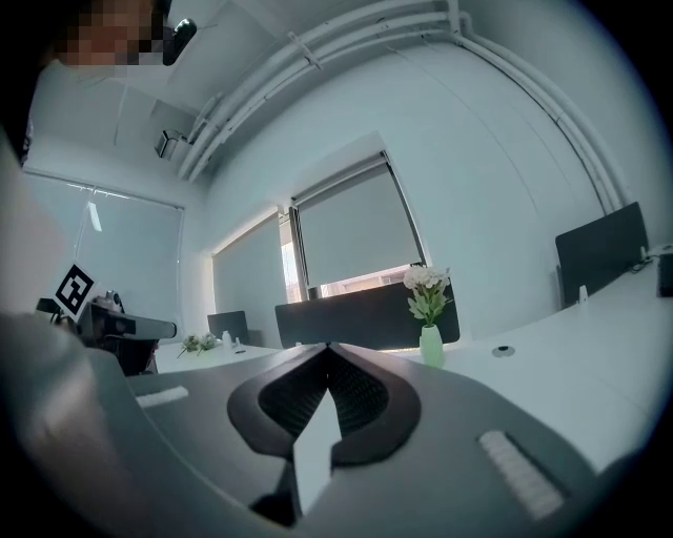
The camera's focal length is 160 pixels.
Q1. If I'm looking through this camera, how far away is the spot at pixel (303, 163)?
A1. 0.879 m.

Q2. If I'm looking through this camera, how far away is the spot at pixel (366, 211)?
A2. 0.868 m.

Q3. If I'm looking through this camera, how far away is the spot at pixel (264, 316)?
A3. 1.120 m.

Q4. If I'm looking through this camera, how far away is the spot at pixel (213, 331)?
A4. 1.225 m.

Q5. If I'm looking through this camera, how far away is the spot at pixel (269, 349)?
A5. 0.851 m.

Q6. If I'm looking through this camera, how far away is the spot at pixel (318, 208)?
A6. 1.028 m.

